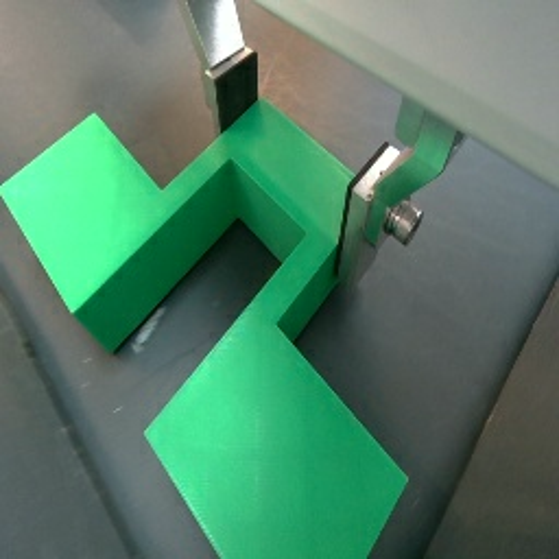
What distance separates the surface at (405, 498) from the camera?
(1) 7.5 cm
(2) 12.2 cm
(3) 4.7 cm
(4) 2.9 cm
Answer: (2) 12.2 cm
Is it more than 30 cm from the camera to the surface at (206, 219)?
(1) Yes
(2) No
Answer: (2) No
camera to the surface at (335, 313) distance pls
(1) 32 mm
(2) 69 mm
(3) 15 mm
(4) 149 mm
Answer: (4) 149 mm
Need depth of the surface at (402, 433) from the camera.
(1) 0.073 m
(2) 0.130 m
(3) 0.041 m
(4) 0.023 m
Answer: (2) 0.130 m
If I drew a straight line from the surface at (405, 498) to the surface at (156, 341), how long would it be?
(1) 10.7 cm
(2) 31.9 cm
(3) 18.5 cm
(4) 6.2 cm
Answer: (1) 10.7 cm
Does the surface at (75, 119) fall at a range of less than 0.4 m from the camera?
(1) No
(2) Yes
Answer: (2) Yes
